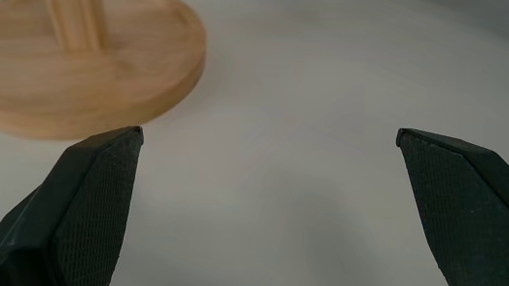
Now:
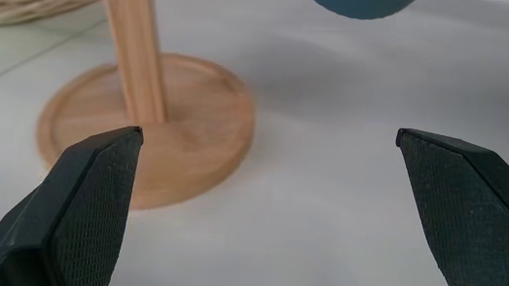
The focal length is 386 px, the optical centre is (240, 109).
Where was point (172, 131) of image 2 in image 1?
[108, 60]
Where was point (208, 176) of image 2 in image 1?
[146, 107]
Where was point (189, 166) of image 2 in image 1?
[123, 96]
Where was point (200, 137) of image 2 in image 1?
[141, 66]
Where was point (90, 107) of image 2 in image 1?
[12, 32]
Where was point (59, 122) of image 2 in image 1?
out of view
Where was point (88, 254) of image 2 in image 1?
on the gripper
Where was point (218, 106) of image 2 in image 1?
[165, 36]
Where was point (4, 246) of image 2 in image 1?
on the gripper
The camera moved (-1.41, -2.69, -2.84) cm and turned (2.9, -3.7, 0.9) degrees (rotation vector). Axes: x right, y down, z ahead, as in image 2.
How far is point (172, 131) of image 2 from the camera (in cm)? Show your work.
In image 1: (108, 60)
Lens distortion: small
Without the rotation = (108, 60) rotated by (-2.9, 3.7, -0.9) degrees = (135, 82)
Parallax in y = 82 − 131 = -49 px
Pixels from centre = 82 − 109 = -27 px
Depth = (focal length × move down − pixels from centre × move ahead) ÷ parallax = (386 × (-2.69) − (-27) × (-2.84)) ÷ (-49) = (-1038.34 − 76.68) ÷ (-49) = -1115.02 ÷ (-49) = 22.8 cm
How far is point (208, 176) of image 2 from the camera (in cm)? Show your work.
In image 1: (146, 107)
Lens distortion: small
Without the rotation = (146, 107) rotated by (-2.9, 3.7, -0.9) degrees = (172, 128)
Parallax in y = 128 − 176 = -48 px
Pixels from centre = 128 − 109 = 19 px
Depth = (focal length × move down − pixels from centre × move ahead) ÷ parallax = (386 × (-2.69) − 19 × (-2.84)) ÷ (-48) = (-1038.34 − (-53.96)) ÷ (-48) = -984.38 ÷ (-48) = 20.5 cm
